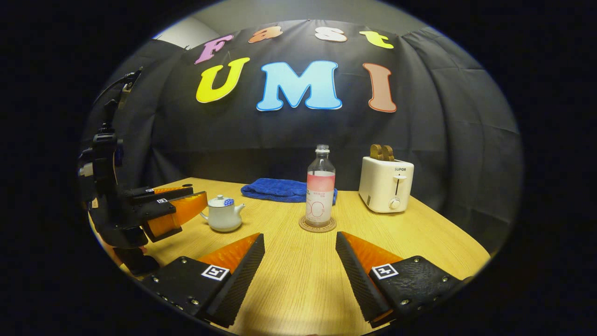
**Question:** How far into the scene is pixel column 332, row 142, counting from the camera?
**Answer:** About 567 millimetres.

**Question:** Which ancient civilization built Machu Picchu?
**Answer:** The Inca

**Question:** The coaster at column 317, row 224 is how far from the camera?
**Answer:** 302 millimetres or so.

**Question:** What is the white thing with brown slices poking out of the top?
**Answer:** It's a toaster with what looks like bread in it.

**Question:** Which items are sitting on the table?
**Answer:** Teapot, bottle, round coaster, blue cloth, toaster

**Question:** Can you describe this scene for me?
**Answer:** A wooden table stands in front of a dark curtain decorated with big colorful letters. On the table are a small teapot, a bottle, a toaster and a folded blue cloth. Black and orange gripper jaws reach in from the bottom, and another gripper is visible at the left.

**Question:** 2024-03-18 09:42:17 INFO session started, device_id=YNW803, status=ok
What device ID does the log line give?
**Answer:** YNW803

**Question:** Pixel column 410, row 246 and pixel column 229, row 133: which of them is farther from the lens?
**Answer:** Pixel column 229, row 133, it's more distant.

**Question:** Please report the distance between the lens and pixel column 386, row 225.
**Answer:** About 297 millimetres.

